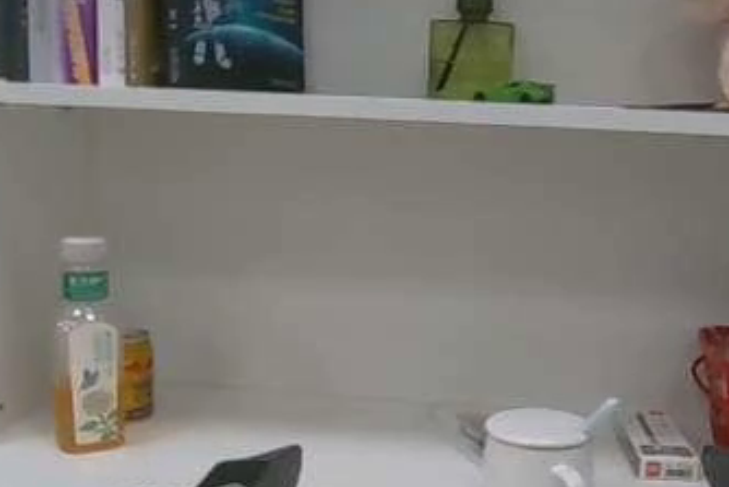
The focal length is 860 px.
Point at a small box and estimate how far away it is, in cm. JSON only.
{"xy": [658, 448], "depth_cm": 83.5}
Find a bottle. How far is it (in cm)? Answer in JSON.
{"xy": [86, 339], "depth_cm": 79.5}
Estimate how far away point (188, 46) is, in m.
0.787
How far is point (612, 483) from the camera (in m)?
0.803
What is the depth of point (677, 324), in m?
0.974
